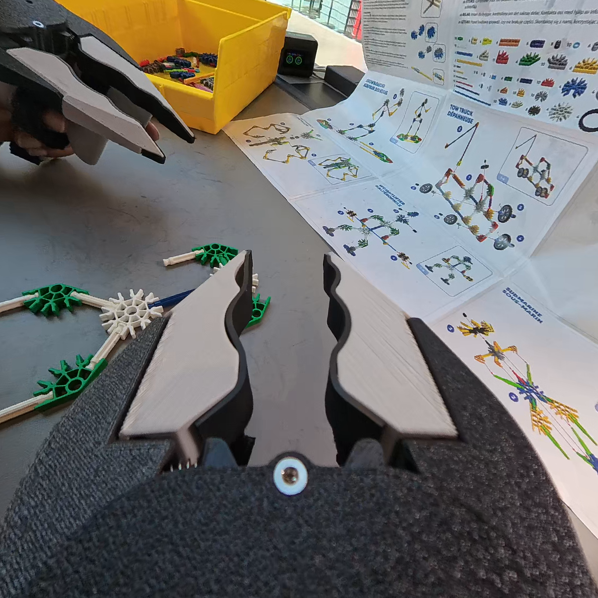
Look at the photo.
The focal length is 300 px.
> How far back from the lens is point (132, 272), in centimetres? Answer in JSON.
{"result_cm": 22.3}
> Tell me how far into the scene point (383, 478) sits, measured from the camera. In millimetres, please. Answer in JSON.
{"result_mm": 53}
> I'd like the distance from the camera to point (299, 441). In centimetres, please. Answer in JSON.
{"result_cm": 17.7}
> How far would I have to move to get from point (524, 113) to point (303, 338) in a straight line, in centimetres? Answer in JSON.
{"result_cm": 29.4}
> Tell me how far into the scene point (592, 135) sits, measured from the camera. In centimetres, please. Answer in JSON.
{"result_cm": 23.7}
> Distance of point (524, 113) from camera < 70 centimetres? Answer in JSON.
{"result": true}
